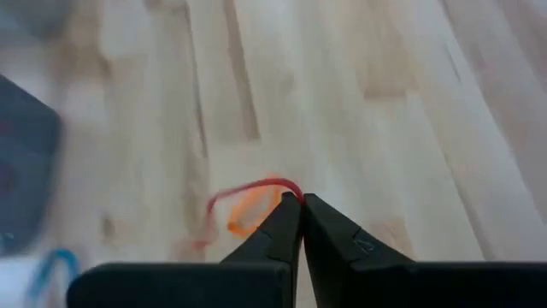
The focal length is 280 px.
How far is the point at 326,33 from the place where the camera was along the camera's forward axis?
0.242m

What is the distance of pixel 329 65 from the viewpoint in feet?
0.765

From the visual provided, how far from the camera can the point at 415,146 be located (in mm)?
208

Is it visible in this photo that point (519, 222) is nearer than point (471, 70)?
Yes

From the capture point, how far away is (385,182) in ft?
0.663

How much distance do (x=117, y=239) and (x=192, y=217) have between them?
59 mm

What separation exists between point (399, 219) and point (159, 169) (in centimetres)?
18.4

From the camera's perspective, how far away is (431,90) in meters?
0.219

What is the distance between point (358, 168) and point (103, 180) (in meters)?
0.201

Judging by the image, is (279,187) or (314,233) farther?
(279,187)

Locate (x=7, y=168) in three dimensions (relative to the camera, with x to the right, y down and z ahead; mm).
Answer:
(-183, 8, 187)

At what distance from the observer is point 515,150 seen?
201mm

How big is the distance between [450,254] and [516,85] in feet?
0.469

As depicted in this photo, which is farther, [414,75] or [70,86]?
[70,86]

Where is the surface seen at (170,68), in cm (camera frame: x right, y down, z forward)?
(-9.4, -7.8, 24.5)

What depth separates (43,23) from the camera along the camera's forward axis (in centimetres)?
25.7

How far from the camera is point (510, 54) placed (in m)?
0.222
